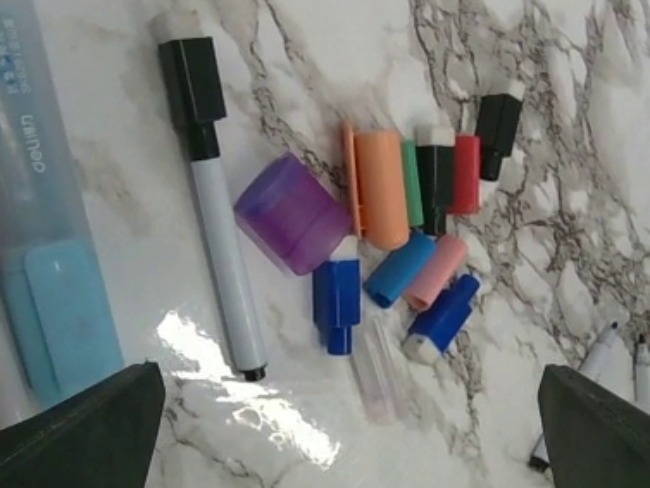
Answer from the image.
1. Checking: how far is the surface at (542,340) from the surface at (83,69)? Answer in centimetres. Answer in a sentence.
The straight-line distance between the surface at (542,340) and the surface at (83,69) is 22.2 cm.
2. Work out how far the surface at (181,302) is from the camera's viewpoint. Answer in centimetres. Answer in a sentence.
The z-distance from the camera to the surface at (181,302) is 20.9 cm.
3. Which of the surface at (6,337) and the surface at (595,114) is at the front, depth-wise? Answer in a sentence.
Of the surface at (6,337) and the surface at (595,114), the lower depth value goes to the surface at (6,337).
